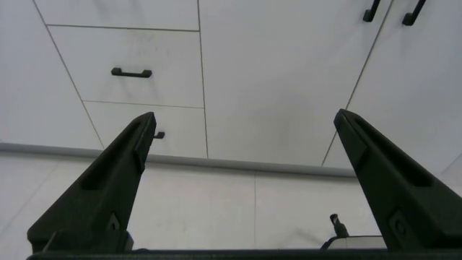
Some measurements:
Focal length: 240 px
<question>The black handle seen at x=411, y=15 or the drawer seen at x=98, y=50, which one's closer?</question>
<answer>The black handle</answer>
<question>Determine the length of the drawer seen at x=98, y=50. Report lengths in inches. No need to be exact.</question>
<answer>15 in</answer>
